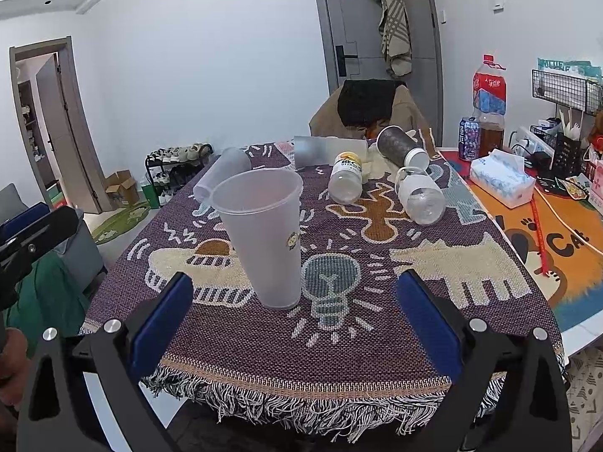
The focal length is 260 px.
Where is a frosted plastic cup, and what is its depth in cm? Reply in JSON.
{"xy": [264, 229], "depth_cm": 22.2}
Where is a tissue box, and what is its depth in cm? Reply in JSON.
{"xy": [502, 180], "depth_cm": 39.0}
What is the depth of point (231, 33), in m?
1.68
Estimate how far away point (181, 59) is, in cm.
180.6
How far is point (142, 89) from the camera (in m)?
1.96
